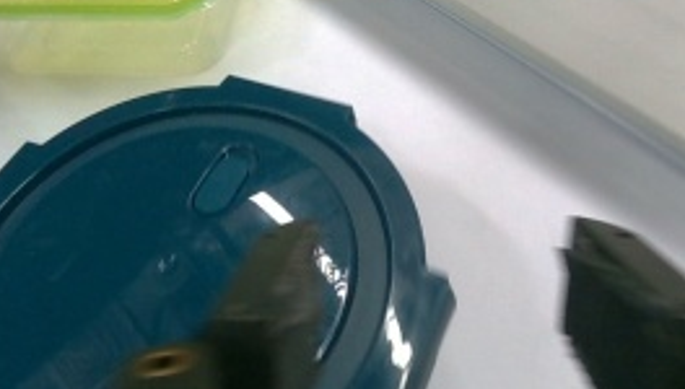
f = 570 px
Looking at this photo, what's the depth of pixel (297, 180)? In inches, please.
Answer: Pixel (297, 180) sits about 7.0 in away.
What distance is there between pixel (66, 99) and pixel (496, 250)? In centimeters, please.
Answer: Around 23.7 cm, point to point.
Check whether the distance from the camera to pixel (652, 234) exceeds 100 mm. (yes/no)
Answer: Yes.
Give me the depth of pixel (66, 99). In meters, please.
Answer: Approximately 0.315 m.
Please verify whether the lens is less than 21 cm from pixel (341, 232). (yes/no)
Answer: Yes.
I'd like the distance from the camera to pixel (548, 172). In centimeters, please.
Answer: Approximately 25.4 cm.
